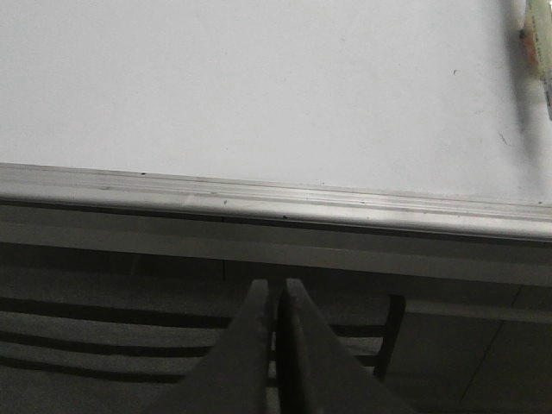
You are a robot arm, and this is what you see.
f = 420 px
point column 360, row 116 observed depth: 0.24m
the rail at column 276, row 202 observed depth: 0.24m
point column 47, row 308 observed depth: 0.34m
